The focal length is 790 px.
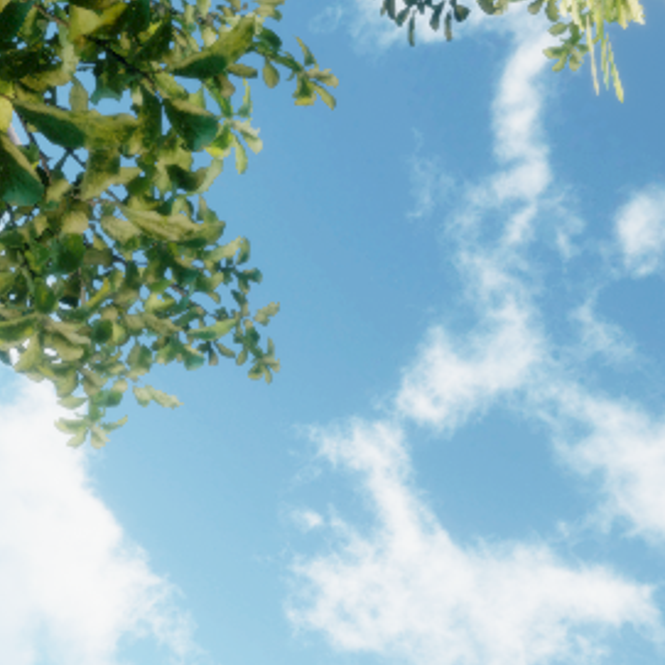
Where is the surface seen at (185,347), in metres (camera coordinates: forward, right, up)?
(3.76, -0.73, -0.08)

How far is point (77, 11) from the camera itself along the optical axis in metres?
2.24

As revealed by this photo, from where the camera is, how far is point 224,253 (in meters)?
3.73

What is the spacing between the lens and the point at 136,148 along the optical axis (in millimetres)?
2387

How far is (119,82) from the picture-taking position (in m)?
2.33

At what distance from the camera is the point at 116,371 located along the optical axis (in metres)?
3.66

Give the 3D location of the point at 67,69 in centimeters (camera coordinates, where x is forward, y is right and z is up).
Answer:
(224, -75, 71)

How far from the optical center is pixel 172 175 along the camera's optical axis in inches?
130

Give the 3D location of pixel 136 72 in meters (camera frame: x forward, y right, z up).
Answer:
(2.35, -0.59, 0.72)

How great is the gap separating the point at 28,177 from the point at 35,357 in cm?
63

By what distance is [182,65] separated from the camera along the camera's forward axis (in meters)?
2.41

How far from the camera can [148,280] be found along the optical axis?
328 centimetres

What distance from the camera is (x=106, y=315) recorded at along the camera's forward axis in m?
3.19
